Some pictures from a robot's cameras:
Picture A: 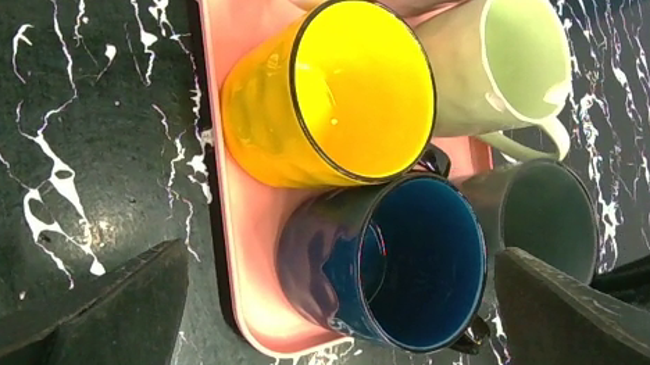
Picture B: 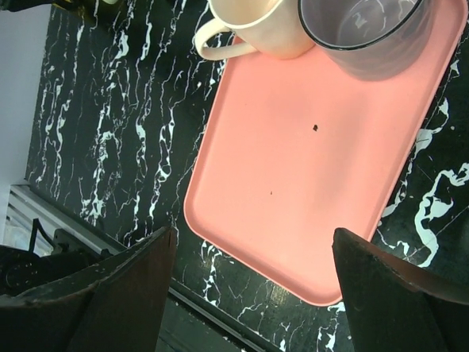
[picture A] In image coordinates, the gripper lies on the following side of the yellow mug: right.
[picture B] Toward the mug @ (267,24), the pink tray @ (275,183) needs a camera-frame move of 0.012 metres to the left, 0.125 metres up and 0.090 metres back.
